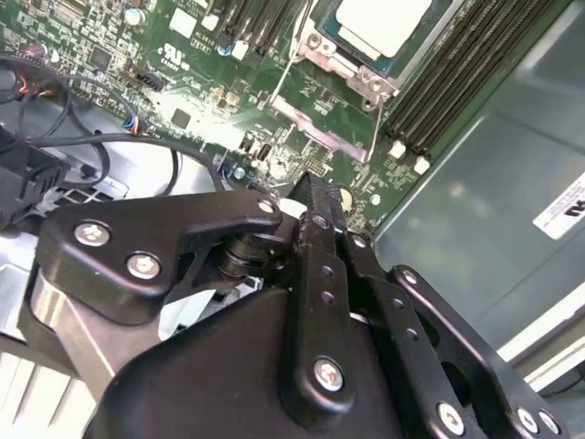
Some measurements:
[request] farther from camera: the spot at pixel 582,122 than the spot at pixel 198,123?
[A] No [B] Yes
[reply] [A] No
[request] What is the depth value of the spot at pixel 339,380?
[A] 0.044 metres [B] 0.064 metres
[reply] [B] 0.064 metres
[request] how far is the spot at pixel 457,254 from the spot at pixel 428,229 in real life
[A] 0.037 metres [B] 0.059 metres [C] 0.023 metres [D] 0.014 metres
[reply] [A] 0.037 metres
